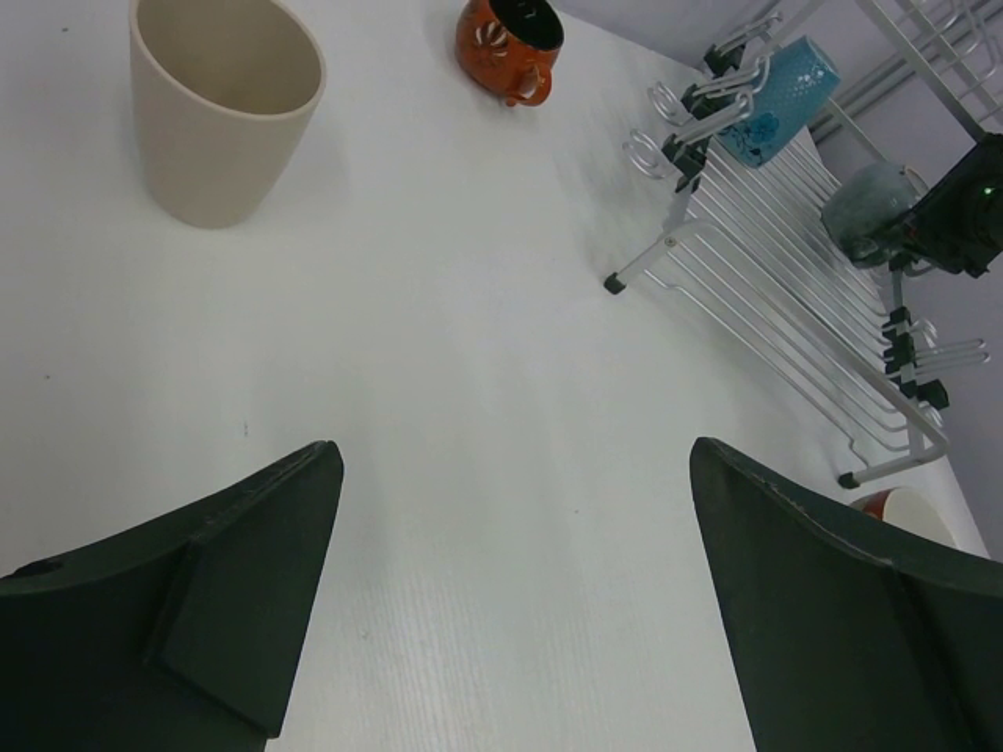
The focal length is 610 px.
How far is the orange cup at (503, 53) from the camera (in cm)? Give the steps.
Real size ~ 8.0 cm
Opposite edges: (456, 53), (557, 53)
Size in pixels = 557 - 456 = 101 px
Distance from the camera = focal length * real size / size in pixels = 610 * 8.0 / 101 = 48.3 cm
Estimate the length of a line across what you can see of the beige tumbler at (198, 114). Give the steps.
Real size ~ 7.8 cm
Opposite edges: (135, 114), (311, 114)
Size in pixels = 311 - 135 = 176 px
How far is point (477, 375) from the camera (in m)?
0.392
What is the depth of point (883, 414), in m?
0.650
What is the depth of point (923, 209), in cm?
51.6
